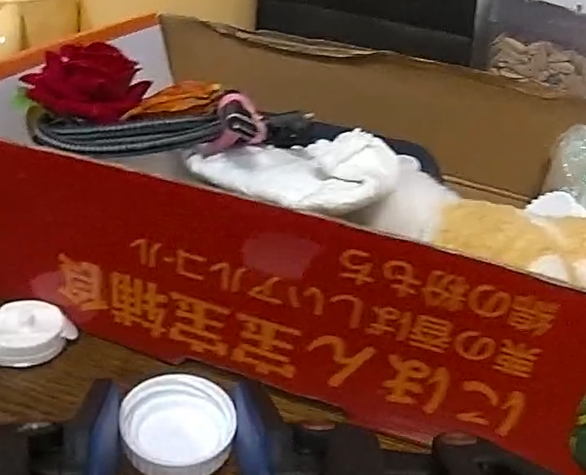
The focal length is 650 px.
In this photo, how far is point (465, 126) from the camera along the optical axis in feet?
1.206

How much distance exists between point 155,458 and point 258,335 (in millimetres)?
73

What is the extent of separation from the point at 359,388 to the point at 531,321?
5.6 centimetres

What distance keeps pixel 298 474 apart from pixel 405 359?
91 mm

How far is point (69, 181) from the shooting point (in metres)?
0.186

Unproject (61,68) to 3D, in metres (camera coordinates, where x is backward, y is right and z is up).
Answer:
(-0.246, -0.093, 0.070)

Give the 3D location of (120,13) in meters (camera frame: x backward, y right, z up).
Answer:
(-0.434, -0.120, 0.163)

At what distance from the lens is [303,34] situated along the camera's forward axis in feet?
1.802

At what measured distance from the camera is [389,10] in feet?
1.700

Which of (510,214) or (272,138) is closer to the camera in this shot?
(510,214)

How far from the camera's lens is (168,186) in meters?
0.176

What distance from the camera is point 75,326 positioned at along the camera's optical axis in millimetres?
216

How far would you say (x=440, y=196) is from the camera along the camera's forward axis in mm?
229

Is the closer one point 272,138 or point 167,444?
point 167,444

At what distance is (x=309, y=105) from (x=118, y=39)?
0.399ft

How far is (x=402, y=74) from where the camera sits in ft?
1.204

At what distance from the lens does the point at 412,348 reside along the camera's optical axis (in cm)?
17.5

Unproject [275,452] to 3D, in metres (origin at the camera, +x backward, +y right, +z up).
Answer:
(-0.099, -0.002, -0.034)

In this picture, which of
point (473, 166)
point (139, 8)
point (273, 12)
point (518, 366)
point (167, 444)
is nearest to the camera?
point (167, 444)

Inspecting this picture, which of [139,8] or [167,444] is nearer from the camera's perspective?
[167,444]

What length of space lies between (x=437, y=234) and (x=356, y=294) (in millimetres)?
50

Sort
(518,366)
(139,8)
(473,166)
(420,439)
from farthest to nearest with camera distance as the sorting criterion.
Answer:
(139,8) > (473,166) > (420,439) > (518,366)

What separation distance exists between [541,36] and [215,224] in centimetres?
39.9
